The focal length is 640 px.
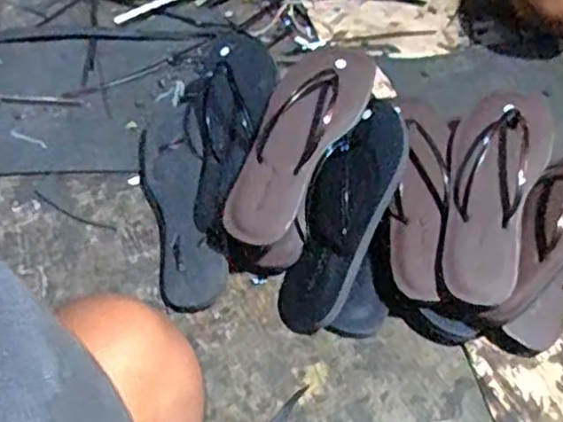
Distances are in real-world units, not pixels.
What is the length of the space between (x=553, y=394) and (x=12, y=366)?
1.839ft

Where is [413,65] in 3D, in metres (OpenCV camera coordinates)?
(0.186, -0.205, 0.893)

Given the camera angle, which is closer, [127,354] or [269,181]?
[127,354]

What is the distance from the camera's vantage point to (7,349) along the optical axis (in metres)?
0.159

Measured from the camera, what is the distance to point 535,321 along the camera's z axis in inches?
24.09

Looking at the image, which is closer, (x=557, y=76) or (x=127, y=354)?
(x=127, y=354)

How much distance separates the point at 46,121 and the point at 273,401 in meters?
0.479

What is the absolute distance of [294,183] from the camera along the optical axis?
0.643 metres

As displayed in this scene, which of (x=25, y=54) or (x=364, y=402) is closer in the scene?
(x=364, y=402)

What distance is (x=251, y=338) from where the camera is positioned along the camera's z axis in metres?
0.643

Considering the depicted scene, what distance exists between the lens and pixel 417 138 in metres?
0.684

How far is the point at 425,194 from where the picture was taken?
64.6 cm

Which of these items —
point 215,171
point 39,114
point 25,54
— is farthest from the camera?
point 25,54

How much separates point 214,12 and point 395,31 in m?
0.285

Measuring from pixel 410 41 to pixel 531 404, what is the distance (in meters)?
0.555

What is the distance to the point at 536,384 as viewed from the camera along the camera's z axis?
604 millimetres

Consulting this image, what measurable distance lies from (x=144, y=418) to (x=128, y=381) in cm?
2.5

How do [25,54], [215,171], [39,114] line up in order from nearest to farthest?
[215,171] < [39,114] < [25,54]

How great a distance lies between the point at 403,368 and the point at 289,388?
0.114m

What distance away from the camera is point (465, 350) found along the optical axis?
0.632 metres

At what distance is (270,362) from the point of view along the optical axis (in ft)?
2.049

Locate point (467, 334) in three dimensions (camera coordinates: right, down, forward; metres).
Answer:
(0.183, 0.122, 0.625)

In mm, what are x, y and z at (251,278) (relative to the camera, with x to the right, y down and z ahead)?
(-32, 72, 680)
